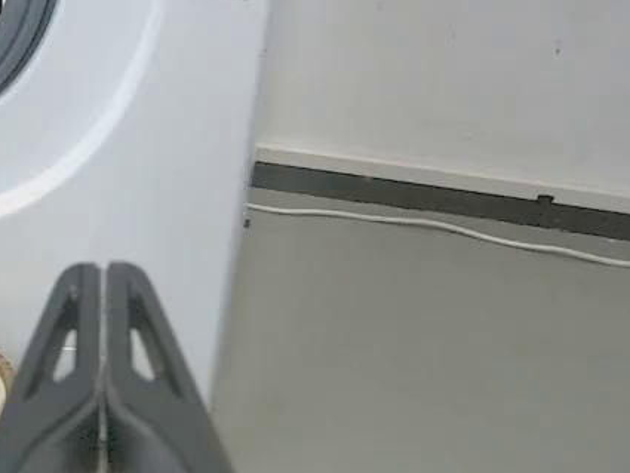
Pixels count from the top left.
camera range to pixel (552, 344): 95.9 centimeters
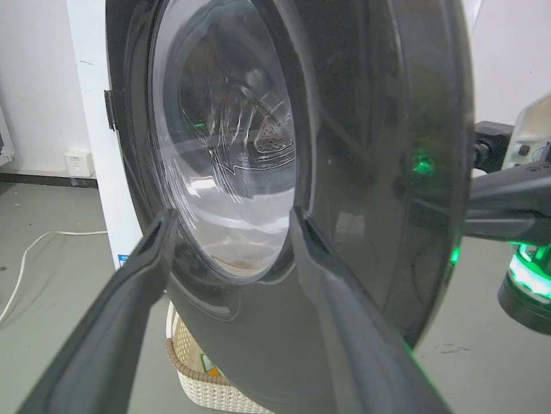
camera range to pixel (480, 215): 16.2 centimeters
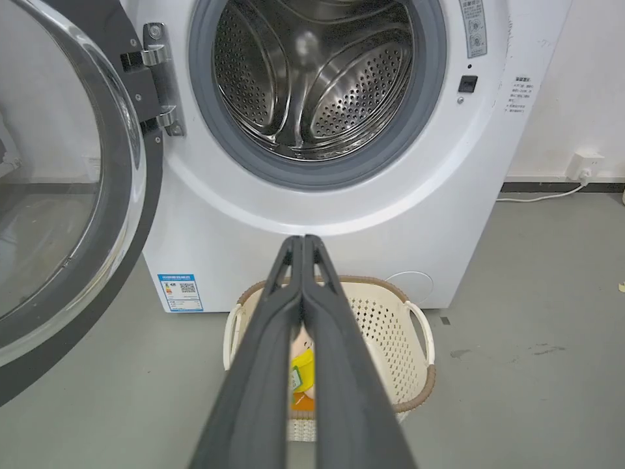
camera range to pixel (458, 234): 56.5 centimeters
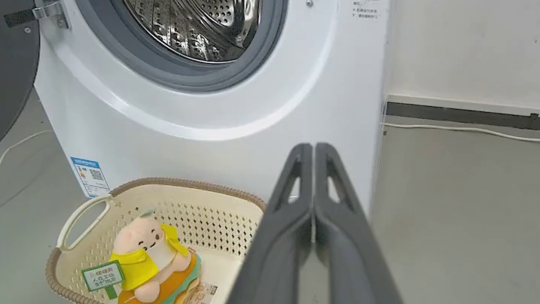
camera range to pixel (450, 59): 92.2 centimeters
